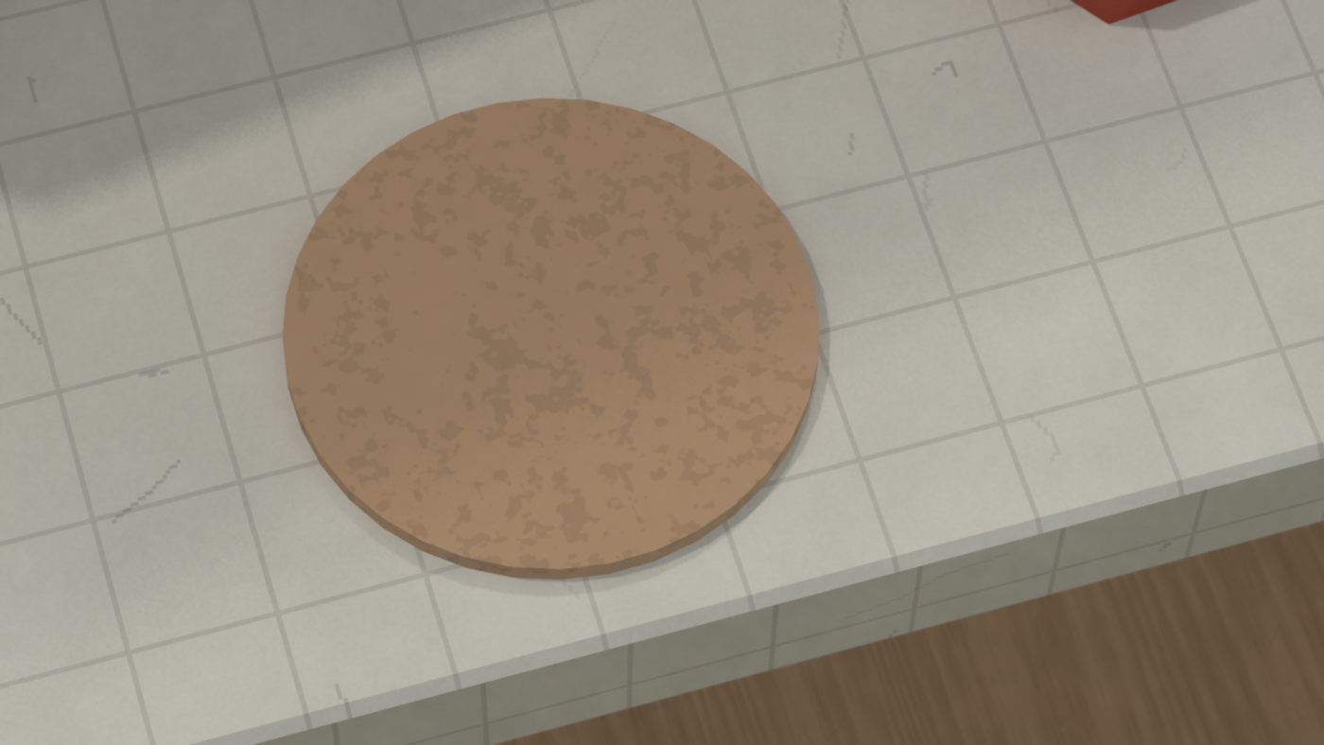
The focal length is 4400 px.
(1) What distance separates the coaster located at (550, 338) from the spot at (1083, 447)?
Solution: roughly 9.1 cm
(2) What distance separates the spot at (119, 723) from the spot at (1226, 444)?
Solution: roughly 18.8 cm
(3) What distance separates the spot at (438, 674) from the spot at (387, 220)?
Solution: roughly 8.3 cm
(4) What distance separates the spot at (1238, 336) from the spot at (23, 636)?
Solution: roughly 20.9 cm
